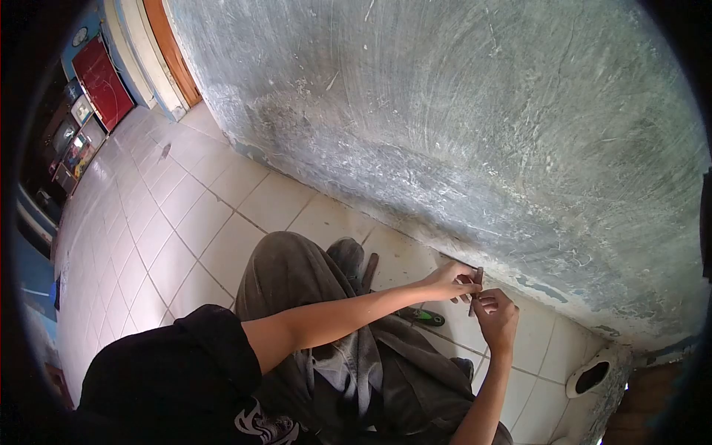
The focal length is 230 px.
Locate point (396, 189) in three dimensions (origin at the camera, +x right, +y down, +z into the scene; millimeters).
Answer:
(57, -74, 458)

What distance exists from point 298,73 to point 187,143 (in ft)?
3.270

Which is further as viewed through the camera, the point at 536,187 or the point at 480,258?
the point at 480,258

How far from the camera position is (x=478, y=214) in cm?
37.9

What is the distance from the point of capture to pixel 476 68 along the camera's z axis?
0.600 ft

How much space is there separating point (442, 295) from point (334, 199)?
0.422 metres

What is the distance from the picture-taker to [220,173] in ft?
2.379

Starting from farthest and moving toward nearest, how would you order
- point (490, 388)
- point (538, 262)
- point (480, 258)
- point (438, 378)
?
point (480, 258), point (538, 262), point (438, 378), point (490, 388)

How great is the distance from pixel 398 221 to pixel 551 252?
367 millimetres

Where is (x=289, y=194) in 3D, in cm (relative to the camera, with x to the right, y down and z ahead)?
(-23.8, -9.5, 66.3)

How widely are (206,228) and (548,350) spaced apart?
43.64 inches

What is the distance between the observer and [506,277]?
0.490 meters

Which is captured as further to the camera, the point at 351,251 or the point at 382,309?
the point at 351,251

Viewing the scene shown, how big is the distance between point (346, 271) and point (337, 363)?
183 mm

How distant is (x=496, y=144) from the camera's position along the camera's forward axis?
9.83 inches

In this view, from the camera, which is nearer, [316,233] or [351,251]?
[351,251]

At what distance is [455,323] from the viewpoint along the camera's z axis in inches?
18.92

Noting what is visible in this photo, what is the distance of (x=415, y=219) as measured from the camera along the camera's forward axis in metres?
0.511

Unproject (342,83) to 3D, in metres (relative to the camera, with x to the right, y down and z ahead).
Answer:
(-0.039, -0.216, 0.298)

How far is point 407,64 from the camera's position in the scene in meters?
0.223

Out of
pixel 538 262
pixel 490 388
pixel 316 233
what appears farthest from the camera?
pixel 316 233

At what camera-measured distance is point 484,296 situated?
35.9 cm

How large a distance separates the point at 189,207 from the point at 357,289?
2.329 feet
